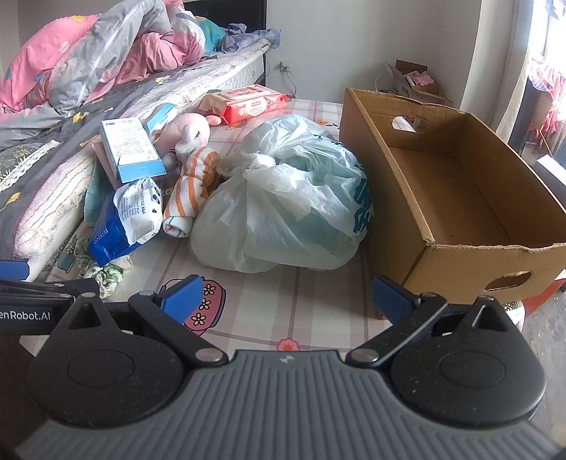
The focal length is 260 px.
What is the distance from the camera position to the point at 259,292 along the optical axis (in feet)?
0.865

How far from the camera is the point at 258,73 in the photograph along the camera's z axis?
1.583 metres

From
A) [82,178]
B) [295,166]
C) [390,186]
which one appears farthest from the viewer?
[82,178]

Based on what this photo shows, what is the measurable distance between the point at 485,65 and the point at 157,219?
1836mm

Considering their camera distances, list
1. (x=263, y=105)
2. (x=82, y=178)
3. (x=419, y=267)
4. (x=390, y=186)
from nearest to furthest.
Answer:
(x=419, y=267) < (x=390, y=186) < (x=82, y=178) < (x=263, y=105)

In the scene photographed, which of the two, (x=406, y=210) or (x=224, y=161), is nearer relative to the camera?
(x=406, y=210)

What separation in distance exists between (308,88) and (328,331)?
2030 mm

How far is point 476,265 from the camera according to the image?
176mm

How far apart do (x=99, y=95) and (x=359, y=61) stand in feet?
5.754

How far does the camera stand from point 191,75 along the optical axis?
0.813m

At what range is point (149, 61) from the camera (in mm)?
877

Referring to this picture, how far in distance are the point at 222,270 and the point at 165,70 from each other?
1.066 metres

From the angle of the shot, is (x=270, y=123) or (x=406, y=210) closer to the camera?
(x=406, y=210)

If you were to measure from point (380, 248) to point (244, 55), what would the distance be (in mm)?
1257

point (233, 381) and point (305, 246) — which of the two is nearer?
point (233, 381)

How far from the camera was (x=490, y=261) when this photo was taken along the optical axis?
0.566ft

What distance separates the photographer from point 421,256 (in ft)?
0.559

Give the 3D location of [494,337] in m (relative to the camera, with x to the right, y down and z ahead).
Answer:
(0.058, 0.034, 0.051)

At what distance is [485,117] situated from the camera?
1.300 m

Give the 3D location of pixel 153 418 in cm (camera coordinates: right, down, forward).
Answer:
(-2.6, 3.9, 3.4)

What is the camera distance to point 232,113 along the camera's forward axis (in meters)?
0.540

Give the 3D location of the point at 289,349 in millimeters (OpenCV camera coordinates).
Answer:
(1, 122, 218)

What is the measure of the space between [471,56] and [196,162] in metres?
1.705
